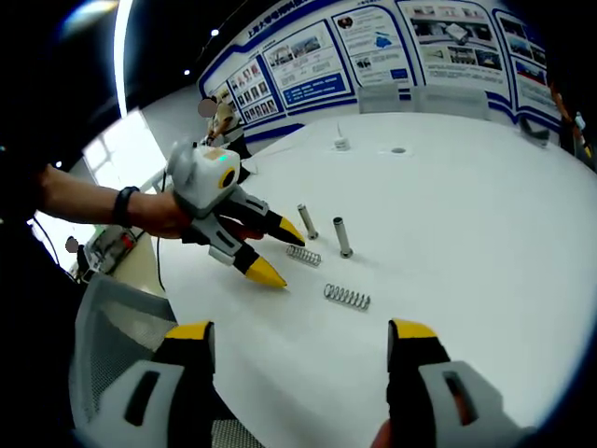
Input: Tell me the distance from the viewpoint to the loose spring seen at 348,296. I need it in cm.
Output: 20
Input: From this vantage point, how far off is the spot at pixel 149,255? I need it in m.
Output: 2.36
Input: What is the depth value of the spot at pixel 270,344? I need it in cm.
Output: 19
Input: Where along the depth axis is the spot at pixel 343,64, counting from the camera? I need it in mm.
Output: 1578
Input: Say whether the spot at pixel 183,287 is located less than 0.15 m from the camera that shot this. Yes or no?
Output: no
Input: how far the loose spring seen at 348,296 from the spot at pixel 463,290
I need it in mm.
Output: 132
